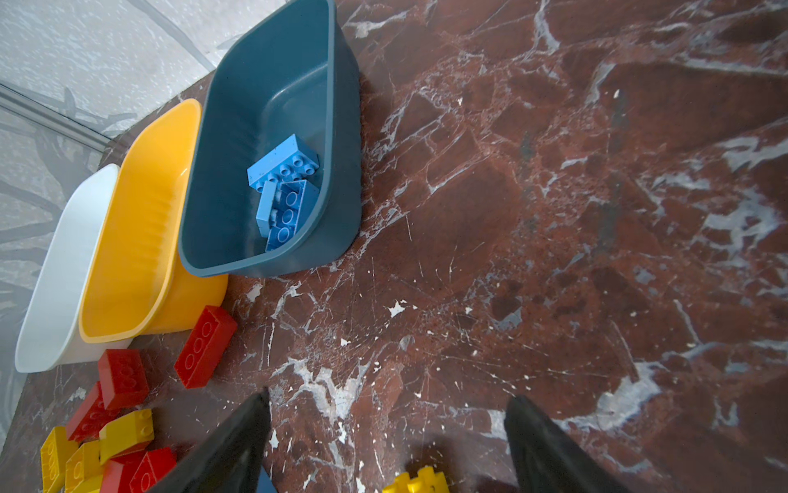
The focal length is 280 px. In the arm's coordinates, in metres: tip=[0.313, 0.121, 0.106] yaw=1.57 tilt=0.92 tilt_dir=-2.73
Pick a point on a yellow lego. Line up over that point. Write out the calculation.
Yellow lego: pixel (83, 468)
Where the gripper would land: (452, 383)
Error right in the picture: about -0.344 m
Error up in the picture: about -0.074 m
Picture right, in the arm's axes = (cos(yaw), sin(yaw)) = (cos(1.57), sin(1.57)) = (0.001, 1.000)
Picture up, in the arm's axes = (-sin(yaw), cos(yaw)) = (-1.000, 0.001)
Move = error right * picture right + error up * picture up = -0.344 * (0.001, 1.000) + (-0.074) * (-1.000, 0.001) = (0.074, -0.344) m
Goal = tip + move = (0.313, 0.121) + (0.074, -0.344) = (0.387, -0.223) m
Distance to move = sqrt(0.074^2 + (-0.344)^2) = 0.352 m
Already lined up (within 0.02 m)? 0.352 >= 0.02, so no
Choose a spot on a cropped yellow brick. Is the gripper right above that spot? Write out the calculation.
Cropped yellow brick: pixel (127, 434)
Where the gripper would land: (452, 383)
Error right in the picture: about -0.326 m
Error up in the picture: about -0.050 m
Picture right, in the arm's axes = (cos(yaw), sin(yaw)) = (cos(1.57), sin(1.57)) = (0.001, 1.000)
Picture up, in the arm's axes = (-sin(yaw), cos(yaw)) = (-1.000, 0.001)
Move = error right * picture right + error up * picture up = -0.326 * (0.001, 1.000) + (-0.050) * (-1.000, 0.001) = (0.050, -0.326) m
Goal = tip + move = (0.313, 0.121) + (0.050, -0.326) = (0.363, -0.205) m
Distance to move = sqrt(0.050^2 + (-0.326)^2) = 0.330 m
Lined up (within 0.02 m)? 0.330 >= 0.02, so no
